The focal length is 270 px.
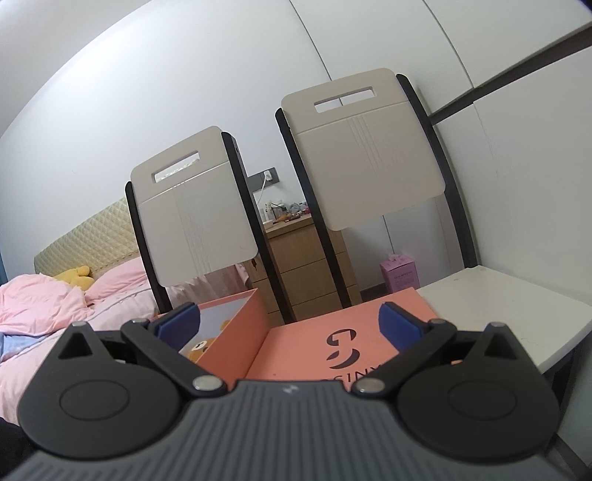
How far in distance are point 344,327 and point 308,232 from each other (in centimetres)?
63.0

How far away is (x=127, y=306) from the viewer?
632 millimetres

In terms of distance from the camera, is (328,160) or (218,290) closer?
(328,160)

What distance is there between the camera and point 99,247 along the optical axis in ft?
4.80

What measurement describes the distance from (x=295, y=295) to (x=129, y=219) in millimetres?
1069

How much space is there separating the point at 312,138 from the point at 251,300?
1.202 ft

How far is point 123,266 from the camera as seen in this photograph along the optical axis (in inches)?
44.41

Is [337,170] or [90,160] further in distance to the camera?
[90,160]

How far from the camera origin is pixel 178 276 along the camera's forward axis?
2.146ft

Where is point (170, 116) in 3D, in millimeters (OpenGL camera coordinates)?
(-712, 739, -1442)

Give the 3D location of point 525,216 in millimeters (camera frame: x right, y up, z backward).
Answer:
(396, 38, -335)

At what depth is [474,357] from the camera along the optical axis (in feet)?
0.20

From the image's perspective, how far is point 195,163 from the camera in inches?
24.90

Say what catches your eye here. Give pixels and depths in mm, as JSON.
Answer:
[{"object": "bed", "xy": [56, 303], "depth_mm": 749}, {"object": "box", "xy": [237, 333], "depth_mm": 426}, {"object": "wooden dresser", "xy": [307, 259], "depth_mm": 1072}, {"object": "pink carton", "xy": [400, 278], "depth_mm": 1159}, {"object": "lid", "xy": [333, 333], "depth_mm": 444}, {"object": "white table", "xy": [500, 307], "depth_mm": 342}]

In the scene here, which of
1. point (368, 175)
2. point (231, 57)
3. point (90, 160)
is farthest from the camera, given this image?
point (90, 160)

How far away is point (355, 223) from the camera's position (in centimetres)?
57.4

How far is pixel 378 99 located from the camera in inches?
22.00

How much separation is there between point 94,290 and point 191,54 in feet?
4.88
